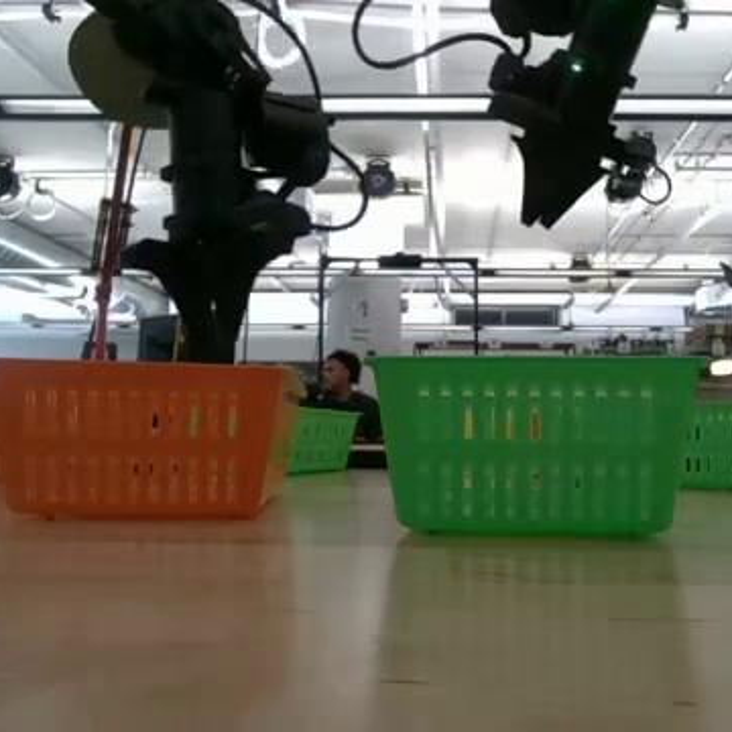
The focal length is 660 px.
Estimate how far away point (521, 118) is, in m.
0.507
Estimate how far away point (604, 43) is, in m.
0.532
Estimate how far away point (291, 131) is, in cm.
57.6
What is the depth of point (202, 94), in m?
0.536
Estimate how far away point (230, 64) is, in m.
0.540
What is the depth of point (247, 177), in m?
0.562
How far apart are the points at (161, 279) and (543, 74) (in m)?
0.365
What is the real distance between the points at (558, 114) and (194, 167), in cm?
28.8
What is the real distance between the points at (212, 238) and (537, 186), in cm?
28.0
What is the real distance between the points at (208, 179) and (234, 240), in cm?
6.0
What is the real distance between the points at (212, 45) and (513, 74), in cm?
24.8
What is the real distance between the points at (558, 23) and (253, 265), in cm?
33.3
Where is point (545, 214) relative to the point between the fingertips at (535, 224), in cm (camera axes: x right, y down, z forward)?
1.1, -1.1, 0.7
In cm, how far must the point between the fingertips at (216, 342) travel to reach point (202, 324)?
2.5
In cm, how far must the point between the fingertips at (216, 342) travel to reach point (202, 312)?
3.4
